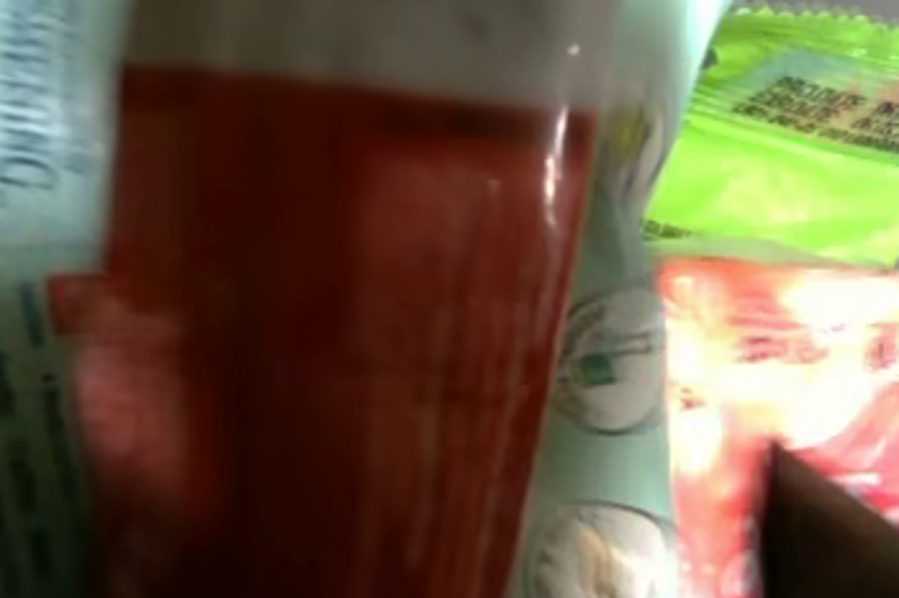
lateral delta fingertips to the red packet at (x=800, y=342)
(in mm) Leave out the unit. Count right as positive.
43

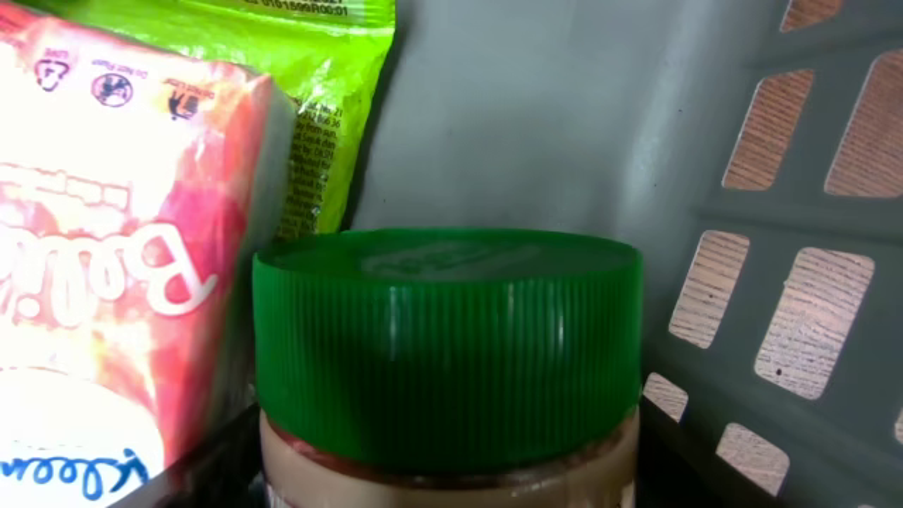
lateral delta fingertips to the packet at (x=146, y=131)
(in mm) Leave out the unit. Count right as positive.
-46

